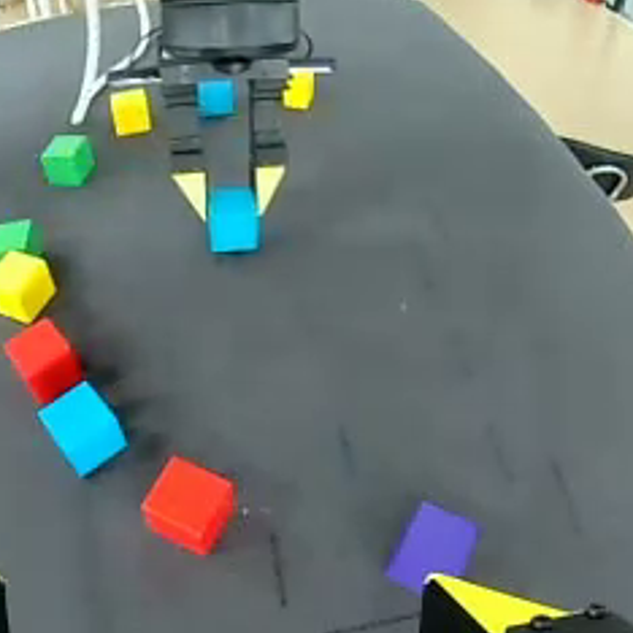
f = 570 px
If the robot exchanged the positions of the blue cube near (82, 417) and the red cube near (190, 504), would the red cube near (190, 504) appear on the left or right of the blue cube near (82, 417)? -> Left.
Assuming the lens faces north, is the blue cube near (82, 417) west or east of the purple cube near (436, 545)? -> West.
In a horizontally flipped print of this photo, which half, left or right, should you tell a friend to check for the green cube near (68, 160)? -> Right.
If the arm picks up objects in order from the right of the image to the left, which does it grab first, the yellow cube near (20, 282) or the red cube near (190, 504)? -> The red cube.
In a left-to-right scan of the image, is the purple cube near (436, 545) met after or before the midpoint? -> After.
